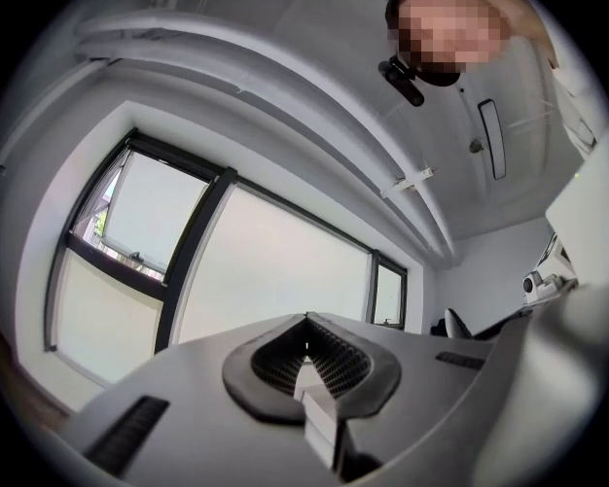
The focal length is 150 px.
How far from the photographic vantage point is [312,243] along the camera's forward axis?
1248mm

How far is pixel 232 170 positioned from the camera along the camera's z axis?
0.910m

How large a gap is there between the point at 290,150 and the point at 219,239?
2.491 ft

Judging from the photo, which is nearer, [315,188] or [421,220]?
[315,188]

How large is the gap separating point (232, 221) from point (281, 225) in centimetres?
37.0

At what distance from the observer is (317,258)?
124.2 cm

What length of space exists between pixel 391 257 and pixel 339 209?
1134 mm

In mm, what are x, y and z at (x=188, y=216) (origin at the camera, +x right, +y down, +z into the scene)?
(-753, -177, 798)

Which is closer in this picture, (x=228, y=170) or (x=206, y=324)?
(x=206, y=324)

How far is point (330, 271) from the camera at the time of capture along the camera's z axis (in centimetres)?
127.9

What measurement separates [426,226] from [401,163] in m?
0.898

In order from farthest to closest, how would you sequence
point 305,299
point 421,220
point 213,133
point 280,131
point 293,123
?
point 421,220 → point 305,299 → point 280,131 → point 293,123 → point 213,133

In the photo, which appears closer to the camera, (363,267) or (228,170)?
(228,170)

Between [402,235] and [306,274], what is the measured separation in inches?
49.42

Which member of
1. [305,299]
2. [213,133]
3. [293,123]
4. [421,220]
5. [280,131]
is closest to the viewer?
[213,133]

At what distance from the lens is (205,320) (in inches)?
28.05

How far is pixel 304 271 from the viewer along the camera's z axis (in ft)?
3.756

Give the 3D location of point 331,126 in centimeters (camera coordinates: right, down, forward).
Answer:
(15.5, -67.3, 70.8)

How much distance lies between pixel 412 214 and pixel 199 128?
69.87 inches

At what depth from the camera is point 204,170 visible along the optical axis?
828 mm

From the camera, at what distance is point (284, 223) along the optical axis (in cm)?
114.6

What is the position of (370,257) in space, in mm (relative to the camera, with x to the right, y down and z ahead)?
(762, 158, 1619)

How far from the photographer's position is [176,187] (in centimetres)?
78.5
